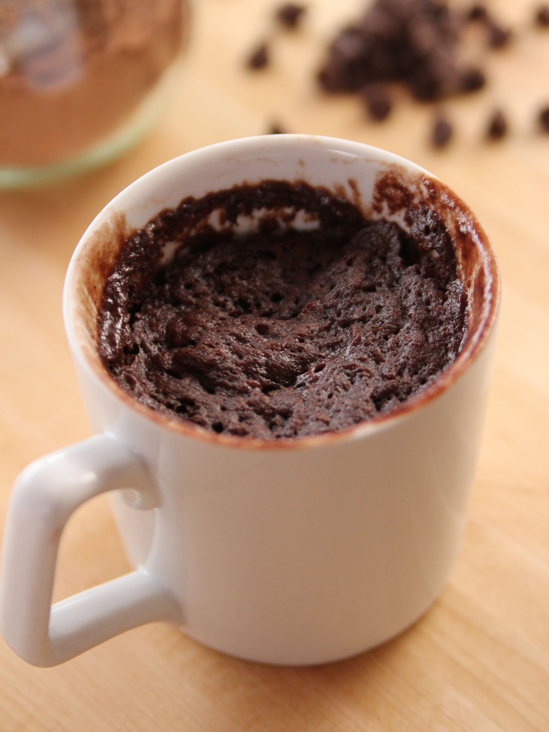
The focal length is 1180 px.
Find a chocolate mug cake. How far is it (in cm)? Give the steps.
Pixel: (279, 312)
Edges: (98, 321), (464, 303)
Size in the image = sqrt((464 - 98)**2 + (321 - 303)**2) = 366 px
Real size ~ 7.4 cm
Depth = focal length * real size / size in the image = 1180 * 7.4 / 366 = 23.9 cm
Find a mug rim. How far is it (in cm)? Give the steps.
Pixel: (312, 439)
Edges: (63, 296), (496, 304)
Size in the image = sqrt((496 - 63)**2 + (304 - 296)**2) = 433 px
Real size ~ 7.6 cm
Depth = focal length * real size / size in the image = 1180 * 7.6 / 433 = 20.7 cm
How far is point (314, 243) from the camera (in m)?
0.256
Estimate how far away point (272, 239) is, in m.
0.256
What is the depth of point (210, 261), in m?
0.250
